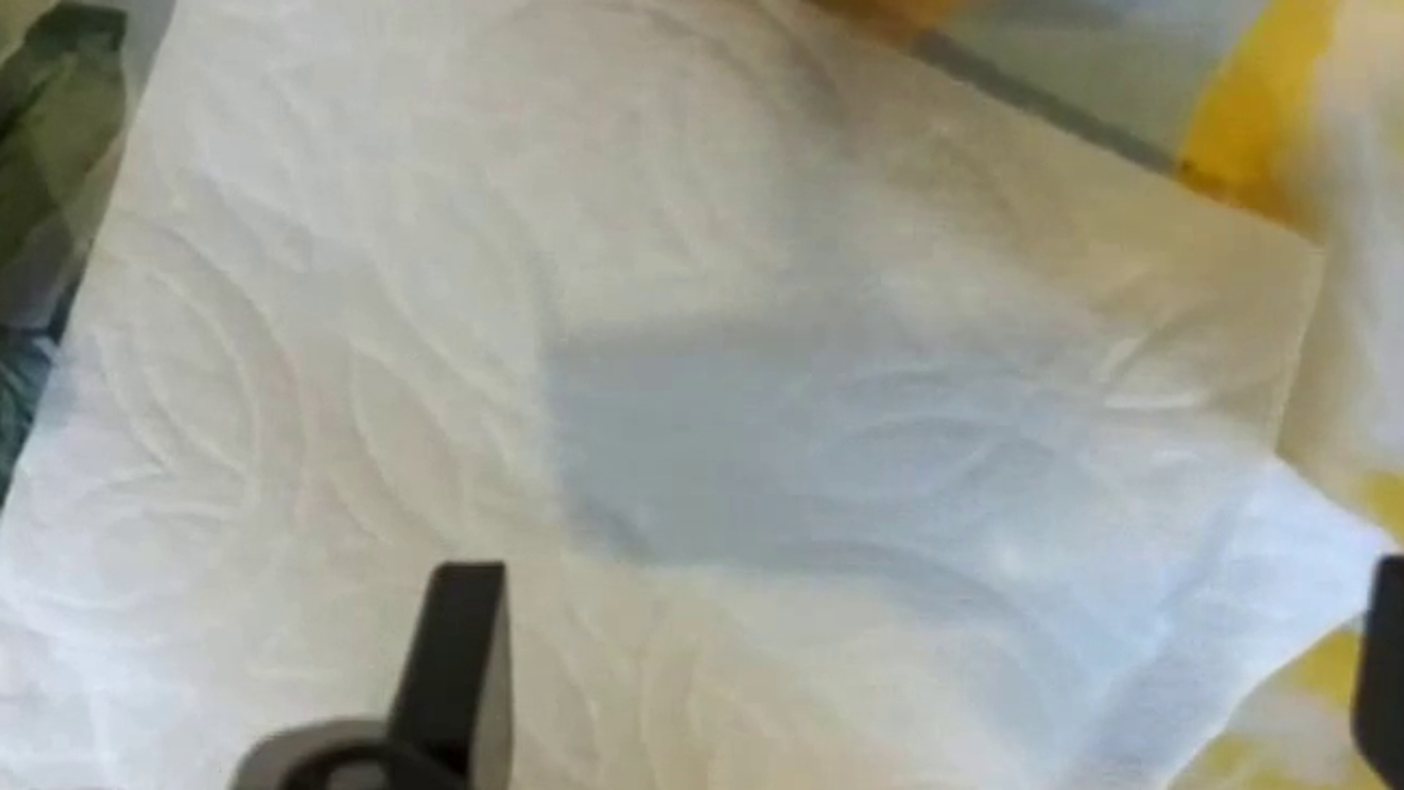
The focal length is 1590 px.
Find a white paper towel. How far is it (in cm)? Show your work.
Position in the image: (604, 291)
Edges: (64, 363), (1188, 751)
Size in the image = sqrt((1188 - 64)^2 + (751 - 363)^2) = 1189 px
True size: about 14.9 cm
Distance from the camera = focal length * true size / size in the image = 1590 * 14.9 / 1189 = 19.9 cm
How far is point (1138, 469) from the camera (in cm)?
18.9
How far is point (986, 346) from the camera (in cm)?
18.6
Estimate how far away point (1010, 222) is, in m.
0.18
